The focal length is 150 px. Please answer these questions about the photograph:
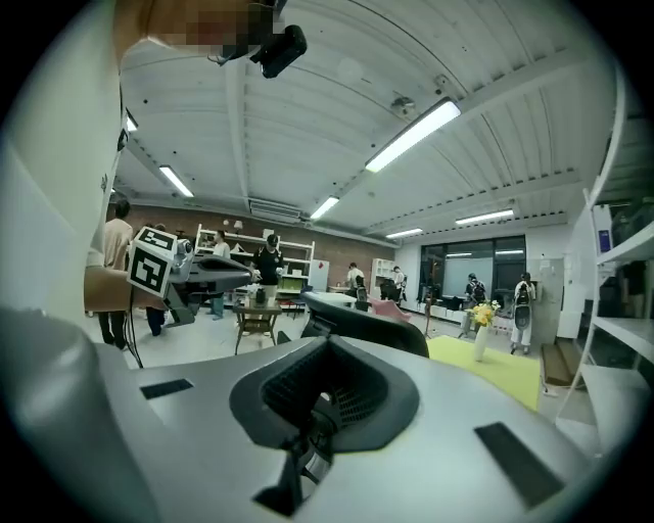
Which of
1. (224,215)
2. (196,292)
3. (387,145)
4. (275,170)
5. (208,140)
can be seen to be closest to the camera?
(196,292)

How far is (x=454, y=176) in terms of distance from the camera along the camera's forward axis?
1.880 m

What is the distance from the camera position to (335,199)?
270.4 cm

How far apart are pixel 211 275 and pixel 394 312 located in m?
2.618

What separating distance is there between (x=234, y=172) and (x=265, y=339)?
3119mm

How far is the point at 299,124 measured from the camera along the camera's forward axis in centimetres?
148.8

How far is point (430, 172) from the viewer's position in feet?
6.456

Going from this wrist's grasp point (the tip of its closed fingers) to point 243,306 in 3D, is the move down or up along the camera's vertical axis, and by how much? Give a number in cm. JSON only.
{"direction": "down", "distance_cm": 53.1}

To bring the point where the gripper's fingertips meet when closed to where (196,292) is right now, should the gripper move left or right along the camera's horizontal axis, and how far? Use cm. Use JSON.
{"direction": "left", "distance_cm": 18.3}

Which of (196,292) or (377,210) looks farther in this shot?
(377,210)

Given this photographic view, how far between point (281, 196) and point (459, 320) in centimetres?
596.4

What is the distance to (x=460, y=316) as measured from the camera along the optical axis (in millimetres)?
3540

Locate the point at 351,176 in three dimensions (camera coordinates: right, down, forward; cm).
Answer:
(41.1, -150.1, 250.1)

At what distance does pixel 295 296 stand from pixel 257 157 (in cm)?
340.2

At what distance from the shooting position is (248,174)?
8.470 ft

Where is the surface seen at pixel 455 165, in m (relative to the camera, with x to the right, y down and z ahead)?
(1.878, -1.408, 1.671)

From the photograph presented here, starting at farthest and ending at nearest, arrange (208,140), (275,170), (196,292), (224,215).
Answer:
(224,215), (275,170), (208,140), (196,292)

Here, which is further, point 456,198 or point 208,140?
point 456,198

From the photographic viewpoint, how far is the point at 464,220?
2500 millimetres

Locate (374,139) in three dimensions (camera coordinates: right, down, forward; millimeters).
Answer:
(596, -1553, 1620)

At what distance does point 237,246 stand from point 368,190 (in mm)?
3389

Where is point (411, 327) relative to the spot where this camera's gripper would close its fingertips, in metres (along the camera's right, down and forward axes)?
(0.136, 0.049, 0.104)

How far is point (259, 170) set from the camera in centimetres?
246.0

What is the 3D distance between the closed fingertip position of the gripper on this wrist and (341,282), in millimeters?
5105

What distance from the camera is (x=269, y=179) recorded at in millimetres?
2775

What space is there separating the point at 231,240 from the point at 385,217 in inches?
168.39

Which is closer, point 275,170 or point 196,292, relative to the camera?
point 196,292
